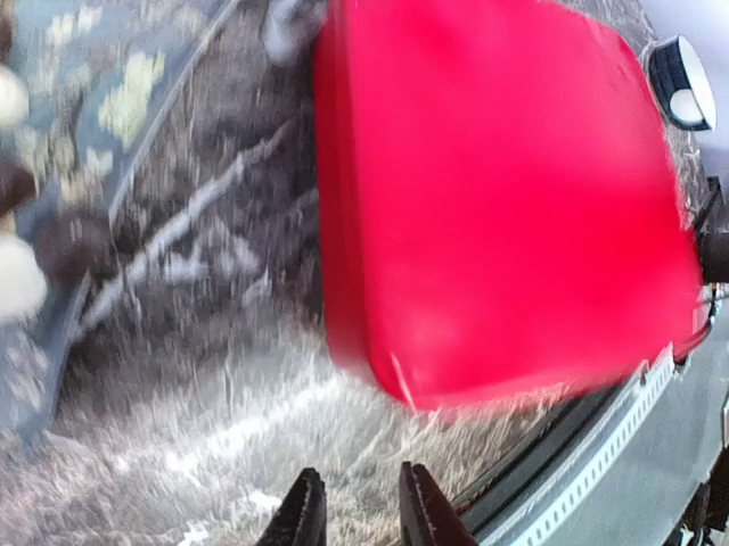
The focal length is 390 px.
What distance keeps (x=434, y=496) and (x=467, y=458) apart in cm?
17.4

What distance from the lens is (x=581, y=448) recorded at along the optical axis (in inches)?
10.50

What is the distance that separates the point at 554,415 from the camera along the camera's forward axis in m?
0.254

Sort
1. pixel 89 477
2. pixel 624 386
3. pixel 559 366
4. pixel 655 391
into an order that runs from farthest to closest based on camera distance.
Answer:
pixel 655 391
pixel 624 386
pixel 89 477
pixel 559 366

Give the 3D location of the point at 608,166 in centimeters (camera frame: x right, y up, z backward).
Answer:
(11.0, 4.7, -14.0)

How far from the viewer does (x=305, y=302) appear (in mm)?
183

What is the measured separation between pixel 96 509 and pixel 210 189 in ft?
0.555

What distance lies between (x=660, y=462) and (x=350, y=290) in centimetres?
50.2

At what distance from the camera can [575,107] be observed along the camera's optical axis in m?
0.138

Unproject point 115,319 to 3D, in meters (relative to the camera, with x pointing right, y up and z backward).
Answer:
(-0.105, -0.020, -0.149)

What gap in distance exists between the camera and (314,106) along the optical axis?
17.9 centimetres

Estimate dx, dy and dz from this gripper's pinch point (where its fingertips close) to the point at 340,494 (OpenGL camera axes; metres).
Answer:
(-0.010, -0.065, -0.097)

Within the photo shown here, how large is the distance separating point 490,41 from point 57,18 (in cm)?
20.2

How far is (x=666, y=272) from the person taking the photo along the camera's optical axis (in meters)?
0.140

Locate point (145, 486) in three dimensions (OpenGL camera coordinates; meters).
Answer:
(-0.101, -0.102, -0.151)

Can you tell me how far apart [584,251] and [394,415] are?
129mm

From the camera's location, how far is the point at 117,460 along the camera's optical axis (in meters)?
0.147

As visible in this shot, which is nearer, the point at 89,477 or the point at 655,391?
the point at 89,477

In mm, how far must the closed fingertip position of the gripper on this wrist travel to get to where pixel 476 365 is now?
47

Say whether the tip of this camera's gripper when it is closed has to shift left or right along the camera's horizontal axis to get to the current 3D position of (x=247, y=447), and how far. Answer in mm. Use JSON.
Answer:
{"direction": "left", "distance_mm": 54}

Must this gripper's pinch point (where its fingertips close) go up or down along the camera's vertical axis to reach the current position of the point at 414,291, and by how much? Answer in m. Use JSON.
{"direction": "up", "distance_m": 0.049}

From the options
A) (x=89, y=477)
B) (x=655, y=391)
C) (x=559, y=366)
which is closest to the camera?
(x=559, y=366)

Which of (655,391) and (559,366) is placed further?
(655,391)

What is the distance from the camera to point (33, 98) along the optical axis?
0.405 ft

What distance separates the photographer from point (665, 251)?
5.59 inches

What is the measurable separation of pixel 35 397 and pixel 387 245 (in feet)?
0.546

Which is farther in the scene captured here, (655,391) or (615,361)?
(655,391)
